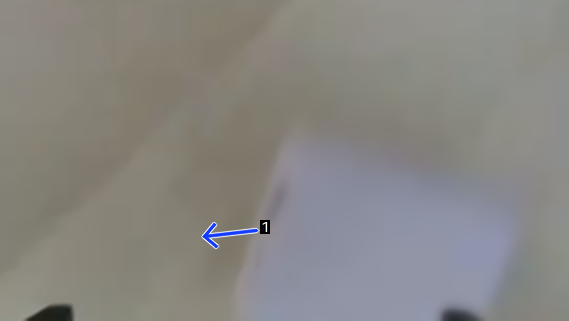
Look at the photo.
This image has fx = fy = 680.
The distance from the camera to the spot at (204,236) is one hundred forty-eight millimetres.
